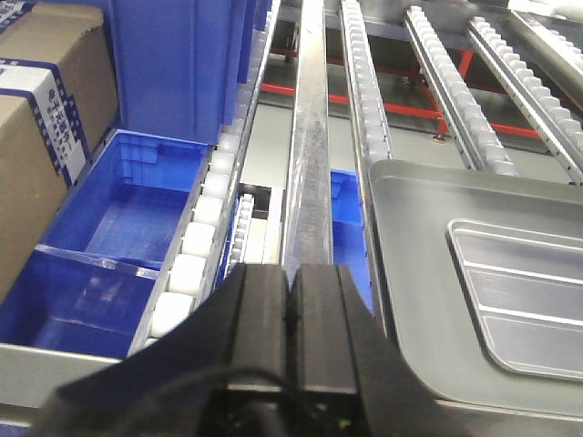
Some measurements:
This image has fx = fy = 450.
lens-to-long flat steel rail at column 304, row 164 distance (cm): 47.5
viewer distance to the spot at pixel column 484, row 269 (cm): 36.7
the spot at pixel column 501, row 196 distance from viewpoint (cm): 45.2
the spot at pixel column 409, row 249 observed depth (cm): 37.5
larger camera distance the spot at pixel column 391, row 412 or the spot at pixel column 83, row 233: spot at pixel column 83, row 233
